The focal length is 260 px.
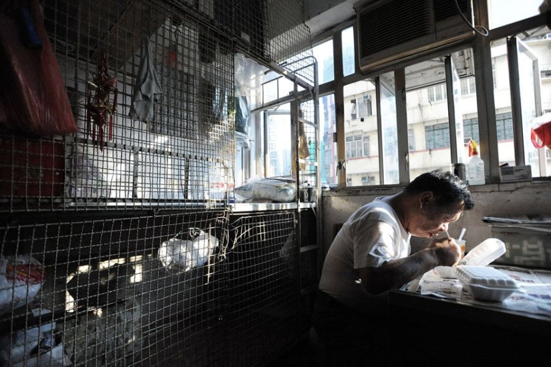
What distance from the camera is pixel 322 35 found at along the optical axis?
120 inches

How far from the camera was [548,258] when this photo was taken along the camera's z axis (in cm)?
141

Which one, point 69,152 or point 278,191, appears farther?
point 278,191

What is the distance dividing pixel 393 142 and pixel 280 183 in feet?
3.75

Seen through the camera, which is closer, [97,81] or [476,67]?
[97,81]

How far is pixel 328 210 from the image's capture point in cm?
270

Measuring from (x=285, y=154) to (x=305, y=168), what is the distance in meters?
0.81

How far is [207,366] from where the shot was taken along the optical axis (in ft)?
5.48

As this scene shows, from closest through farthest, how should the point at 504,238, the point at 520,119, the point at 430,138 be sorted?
the point at 504,238 < the point at 520,119 < the point at 430,138

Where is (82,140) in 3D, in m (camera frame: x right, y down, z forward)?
(-0.80, -0.18, 1.10)

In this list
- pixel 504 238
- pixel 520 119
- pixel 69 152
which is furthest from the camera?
pixel 520 119

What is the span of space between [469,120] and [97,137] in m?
2.60

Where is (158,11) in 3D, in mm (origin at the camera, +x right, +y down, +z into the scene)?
(-620, -914, 1401)

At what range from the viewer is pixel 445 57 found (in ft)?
7.29

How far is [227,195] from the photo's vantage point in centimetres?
168

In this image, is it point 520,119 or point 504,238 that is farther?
point 520,119

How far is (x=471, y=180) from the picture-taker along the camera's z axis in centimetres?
199

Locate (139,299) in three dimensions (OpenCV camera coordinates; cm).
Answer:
(-100, 85, 195)

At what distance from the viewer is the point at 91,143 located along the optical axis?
1.15 metres

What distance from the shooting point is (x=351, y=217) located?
53.6 inches

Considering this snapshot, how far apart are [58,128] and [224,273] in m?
1.12

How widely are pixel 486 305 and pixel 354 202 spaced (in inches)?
66.8

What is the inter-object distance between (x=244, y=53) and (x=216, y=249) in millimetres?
1450
